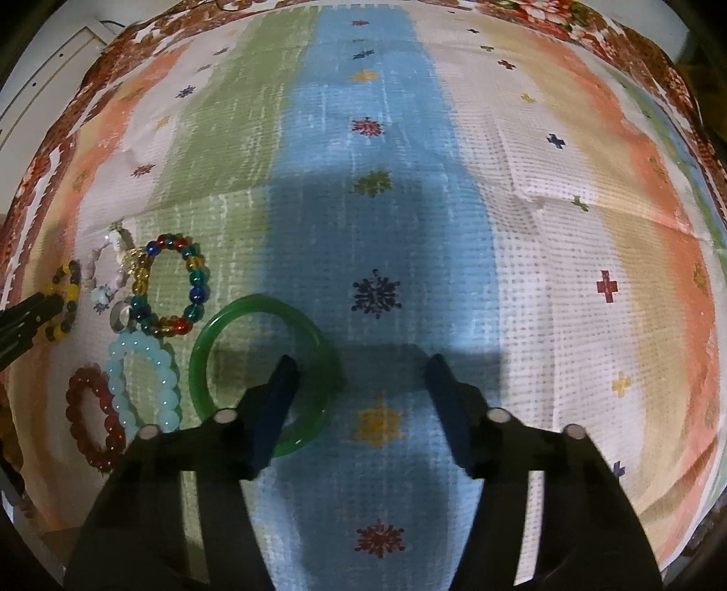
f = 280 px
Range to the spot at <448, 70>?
17.7 centimetres.
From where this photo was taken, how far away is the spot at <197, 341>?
12.2 centimetres.
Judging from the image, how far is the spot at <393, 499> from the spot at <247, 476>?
7.2 centimetres.
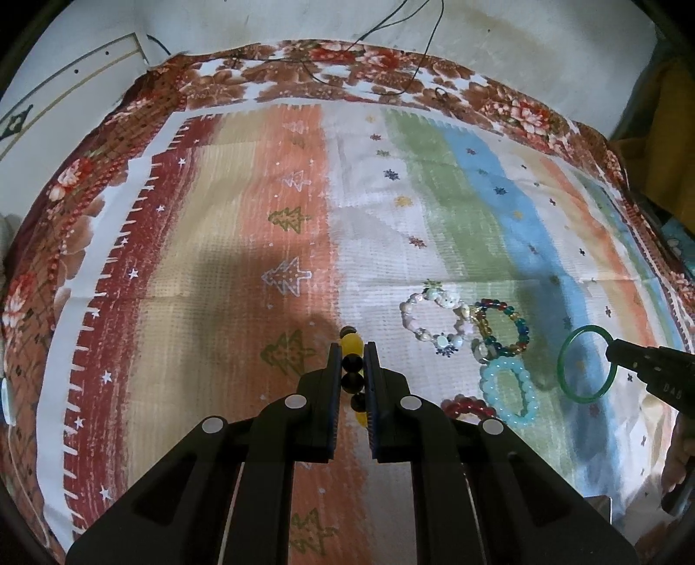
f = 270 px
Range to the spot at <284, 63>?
51.1 centimetres.
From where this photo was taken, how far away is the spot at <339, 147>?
35.0 centimetres.
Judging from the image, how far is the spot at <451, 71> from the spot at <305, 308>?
88.8 centimetres.
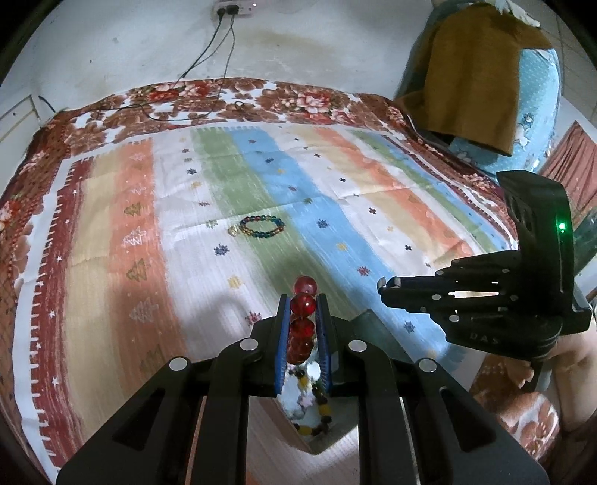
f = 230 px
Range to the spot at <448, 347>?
29.3 centimetres.
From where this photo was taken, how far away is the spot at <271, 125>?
70.2 centimetres.
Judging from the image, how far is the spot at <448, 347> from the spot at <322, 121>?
90.4 centimetres.
